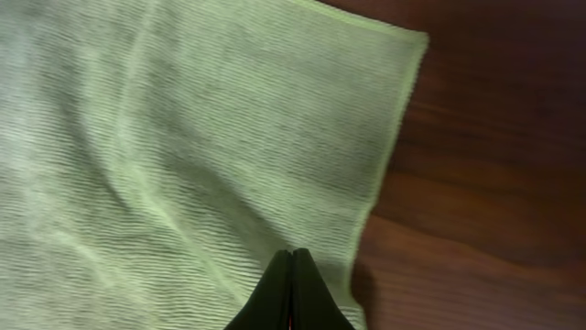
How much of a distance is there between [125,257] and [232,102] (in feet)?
0.32

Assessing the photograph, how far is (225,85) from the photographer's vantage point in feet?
0.52

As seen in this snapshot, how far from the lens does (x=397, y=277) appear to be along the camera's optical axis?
0.531 ft

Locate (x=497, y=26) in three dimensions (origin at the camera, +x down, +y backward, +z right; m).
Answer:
(-0.078, -0.167, 0.118)

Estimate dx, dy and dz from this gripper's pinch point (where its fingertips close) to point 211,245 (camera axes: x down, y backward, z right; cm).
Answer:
(0.5, -5.1, -3.8)

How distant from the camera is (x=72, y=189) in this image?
0.16 m

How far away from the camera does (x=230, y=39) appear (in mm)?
160

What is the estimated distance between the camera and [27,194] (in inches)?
6.12

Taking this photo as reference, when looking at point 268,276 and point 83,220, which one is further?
point 83,220

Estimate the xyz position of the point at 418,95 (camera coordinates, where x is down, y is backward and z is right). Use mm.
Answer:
(-38, -165, 72)

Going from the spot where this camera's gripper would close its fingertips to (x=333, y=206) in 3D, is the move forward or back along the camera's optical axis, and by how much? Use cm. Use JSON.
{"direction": "forward", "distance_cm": 6.2}

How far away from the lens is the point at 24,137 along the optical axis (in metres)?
0.16

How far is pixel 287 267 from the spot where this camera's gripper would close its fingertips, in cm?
1.2

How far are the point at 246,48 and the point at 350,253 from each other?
12.3 cm

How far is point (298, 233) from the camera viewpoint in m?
0.16

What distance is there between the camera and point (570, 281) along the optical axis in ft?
0.53

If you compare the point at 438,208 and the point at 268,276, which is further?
the point at 438,208

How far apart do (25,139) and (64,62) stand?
46mm

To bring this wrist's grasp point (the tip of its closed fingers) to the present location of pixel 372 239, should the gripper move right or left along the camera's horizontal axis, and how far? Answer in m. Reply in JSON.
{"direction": "right", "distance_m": 0.045}

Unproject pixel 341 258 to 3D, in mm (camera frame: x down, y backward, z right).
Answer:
(50, -156, 27)

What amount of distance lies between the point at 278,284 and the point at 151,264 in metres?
0.11

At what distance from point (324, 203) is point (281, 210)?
2.3 cm

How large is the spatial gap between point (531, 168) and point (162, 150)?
203 mm

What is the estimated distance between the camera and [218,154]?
0.516 feet
